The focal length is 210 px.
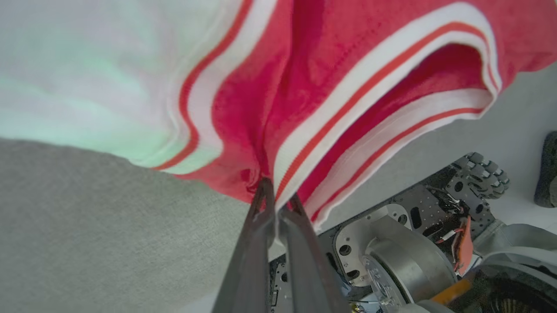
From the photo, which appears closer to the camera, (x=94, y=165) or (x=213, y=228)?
(x=94, y=165)

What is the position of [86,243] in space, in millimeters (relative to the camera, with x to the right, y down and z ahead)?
(-144, 70, 153)

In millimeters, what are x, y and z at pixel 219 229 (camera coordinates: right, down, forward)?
(-47, 63, 170)

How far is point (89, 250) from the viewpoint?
6.15 inches

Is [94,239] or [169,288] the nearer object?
[94,239]

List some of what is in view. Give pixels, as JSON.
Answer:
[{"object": "cushion", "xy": [87, 87]}]

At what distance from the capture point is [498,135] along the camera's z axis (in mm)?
188

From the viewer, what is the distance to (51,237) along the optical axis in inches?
5.78

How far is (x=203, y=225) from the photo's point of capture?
6.54 inches

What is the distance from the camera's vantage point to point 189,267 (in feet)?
0.591

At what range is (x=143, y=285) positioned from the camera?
0.590 feet

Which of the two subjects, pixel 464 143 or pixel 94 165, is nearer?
pixel 94 165

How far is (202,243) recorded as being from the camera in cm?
17.2

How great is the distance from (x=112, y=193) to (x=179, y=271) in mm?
89

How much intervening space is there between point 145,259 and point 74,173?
8.6 centimetres

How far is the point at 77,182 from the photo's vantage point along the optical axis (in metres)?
0.136

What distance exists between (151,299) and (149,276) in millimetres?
32

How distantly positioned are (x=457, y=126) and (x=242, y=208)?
19.2 centimetres
